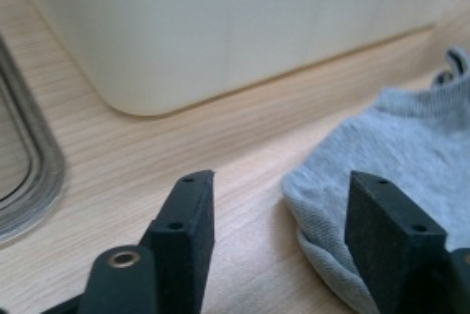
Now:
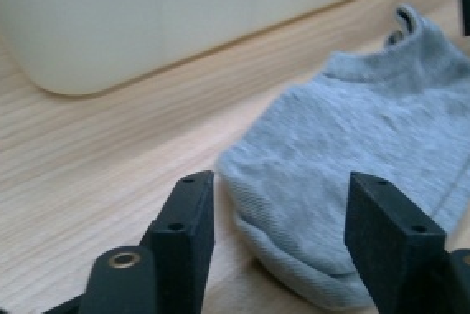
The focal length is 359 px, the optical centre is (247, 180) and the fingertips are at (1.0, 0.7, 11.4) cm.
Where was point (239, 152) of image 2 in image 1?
[300, 177]
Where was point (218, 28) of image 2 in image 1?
[276, 61]
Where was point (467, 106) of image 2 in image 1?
out of view
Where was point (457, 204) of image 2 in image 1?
out of view
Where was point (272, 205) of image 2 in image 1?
[338, 229]
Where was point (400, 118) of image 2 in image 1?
[451, 153]
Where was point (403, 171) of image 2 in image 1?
[457, 203]
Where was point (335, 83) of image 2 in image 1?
[386, 117]
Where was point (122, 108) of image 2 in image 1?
[186, 129]
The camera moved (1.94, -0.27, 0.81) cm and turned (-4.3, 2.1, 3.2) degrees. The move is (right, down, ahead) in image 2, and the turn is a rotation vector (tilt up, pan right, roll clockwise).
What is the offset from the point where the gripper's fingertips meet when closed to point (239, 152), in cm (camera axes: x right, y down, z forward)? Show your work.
Match in image 1: (300, 177)
Lens distortion: small
Without the rotation = (300, 177) rotated by (4.3, -2.1, -3.2) degrees = (286, 147)
Disparity in x = 286 - 239 = 47 px
Pixels from centre = 286 - 247 = 39 px
Depth = (focal length * move right - pixels from centre * move ahead) / disparity = (359 * 1.94 - 39 * 0.81) / 47 = (696.46 - 31.59) / 47 = 664.87 / 47 = 14.1 cm
Right of the camera = (x - centre x) * depth / focal length = (239 - 247) * 14.1 / 359 = -0.3 cm
Down from the camera = (y - centre y) * depth / focal length = (152 - 180) * 14.1 / 359 = -1.1 cm
Offset = (right, down, depth) - fingertips = (-0.3, -1.1, 14.1) - (1.0, 0.7, 11.4) = (-1.3, -1.8, 2.7) cm
Between the fingers? no
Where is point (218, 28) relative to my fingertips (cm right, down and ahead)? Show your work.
Match in image 1: (276, 61)
Lens distortion: small
Without the rotation = (276, 61) rotated by (4.3, -2.1, -3.2) degrees = (256, 29)
Disparity in x = 256 - 218 = 38 px
Pixels from centre = 256 - 247 = 9 px
Depth = (focal length * move right - pixels from centre * move ahead) / disparity = (359 * 1.94 - 9 * 0.81) / 38 = (696.46 - 7.29) / 38 = 689.17 / 38 = 18.1 cm
Right of the camera = (x - centre x) * depth / focal length = (218 - 247) * 18.1 / 359 = -1.5 cm
Down from the camera = (y - centre y) * depth / focal length = (28 - 180) * 18.1 / 359 = -7.7 cm
Offset = (right, down, depth) - fingertips = (-1.5, -7.7, 18.1) - (1.0, 0.7, 11.4) = (-2.5, -8.4, 6.7) cm
Between the fingers? no
